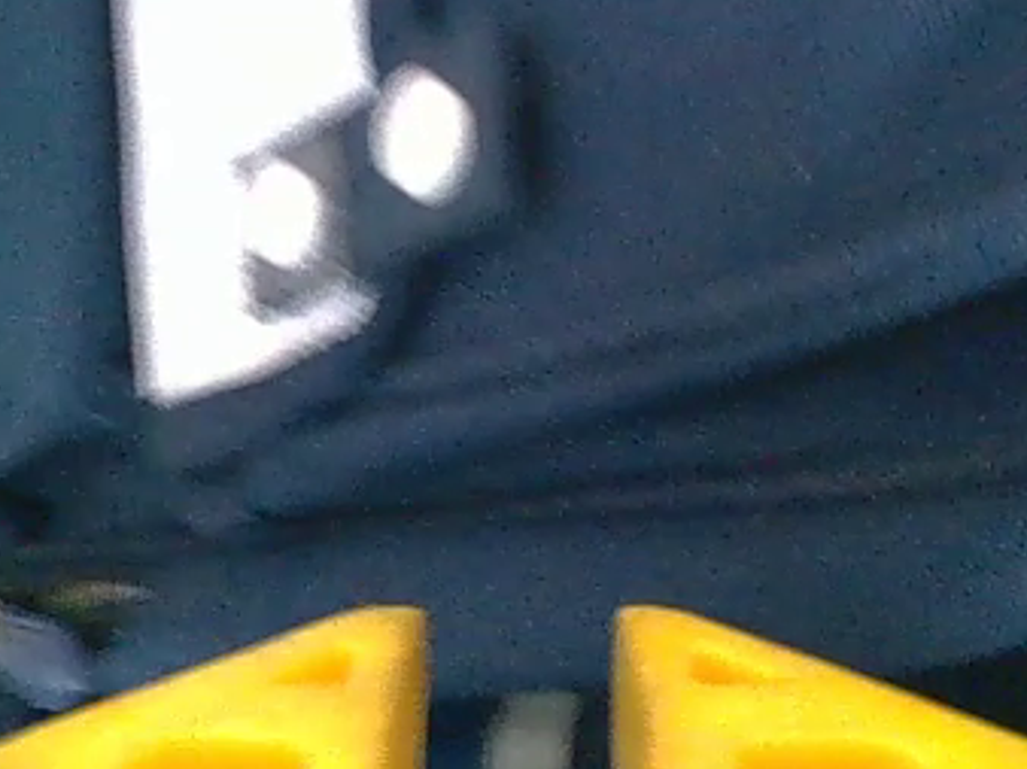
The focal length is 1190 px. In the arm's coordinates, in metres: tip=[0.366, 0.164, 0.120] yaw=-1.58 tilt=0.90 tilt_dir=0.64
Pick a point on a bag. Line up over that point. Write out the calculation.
Bag: pixel (527, 174)
Spot straight below the gripper: (730, 625)
Offset right in the picture ≈ -0.031 m
Offset up in the picture ≈ 0.054 m
Picture right, in the arm's axes = (cos(yaw), sin(yaw)) = (cos(-1.58), sin(-1.58)) = (-0.009, -1.000)
Picture up, in the arm's axes = (-sin(yaw), cos(yaw)) = (1.000, -0.009)
Move = offset right × picture right + offset up × picture up = -0.031 × (-0.009, -1.000) + 0.054 × (1.000, -0.009) = (0.054, 0.031) m
Target = tip + move = (0.366, 0.164) + (0.054, 0.031) = (0.420, 0.195) m
Distance to move = √(0.054² + 0.031²) = 0.062 m
Lined up already (within 0.02 m)? 0.062 ≥ 0.02, so no
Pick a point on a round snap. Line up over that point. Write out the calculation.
Round snap: pixel (426, 123)
Spot straight below the gripper: (730, 625)
Offset right in the picture ≈ -0.040 m
Offset up in the picture ≈ 0.060 m
Picture right, in the arm's axes = (cos(yaw), sin(yaw)) = (cos(-1.58), sin(-1.58)) = (-0.009, -1.000)
Picture up, in the arm's axes = (-sin(yaw), cos(yaw)) = (1.000, -0.009)
Move = offset right × picture right + offset up × picture up = -0.040 × (-0.009, -1.000) + 0.060 × (1.000, -0.009) = (0.060, 0.039) m
Target = tip + move = (0.366, 0.164) + (0.060, 0.039) = (0.426, 0.203) m
Distance to move = √(0.060² + 0.039²) = 0.072 m
Lined up already (within 0.02 m)? 0.072 ≥ 0.02, so no
